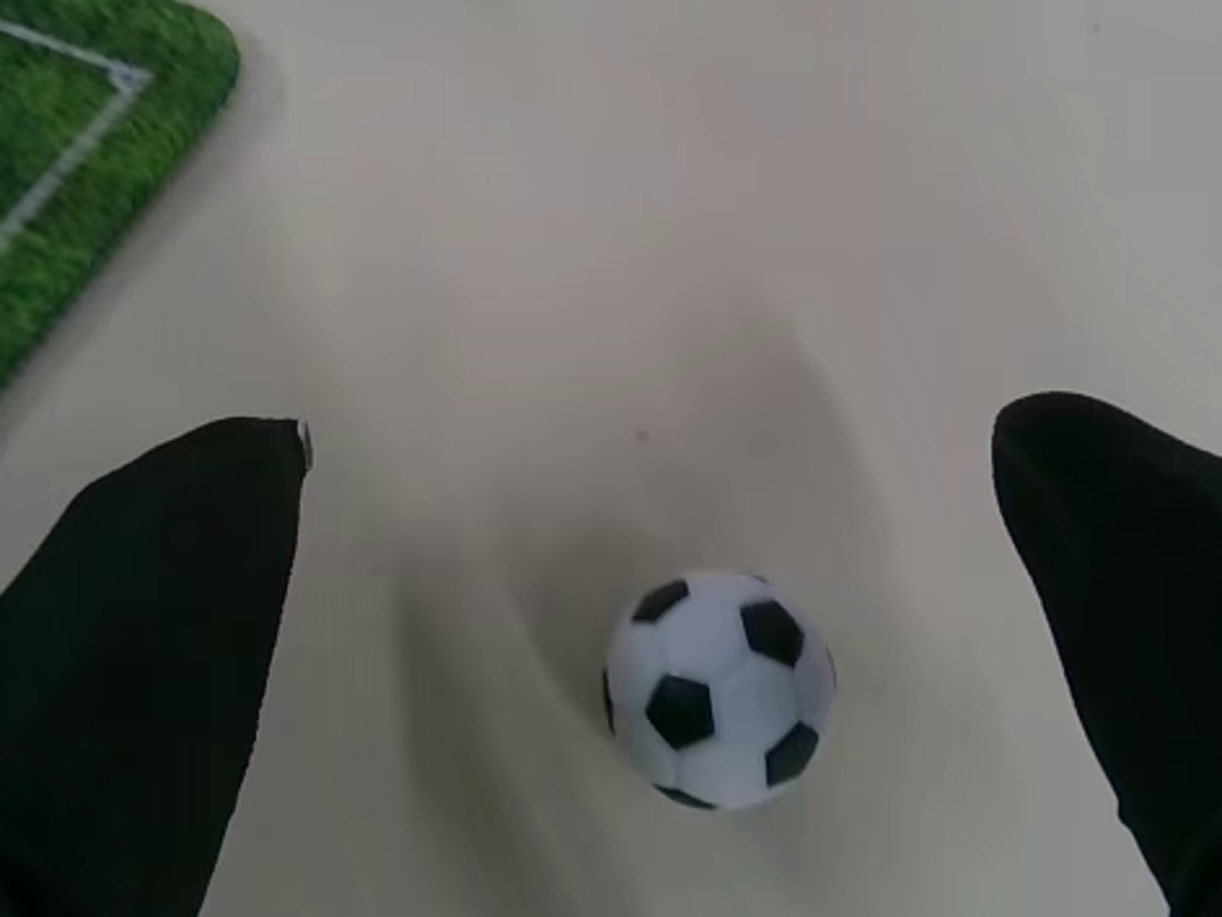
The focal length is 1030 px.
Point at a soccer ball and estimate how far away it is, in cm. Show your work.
Location: (721, 692)
Edges: (718, 571), (718, 809)
Size in the image = 809 - 571 = 238 px
Real size ~ 2.4 cm
Depth = focal length * real size / size in the image = 1030 * 2.4 / 238 = 10.4 cm
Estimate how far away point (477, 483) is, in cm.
12.7
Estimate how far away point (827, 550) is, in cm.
12.6
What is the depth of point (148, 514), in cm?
7.4
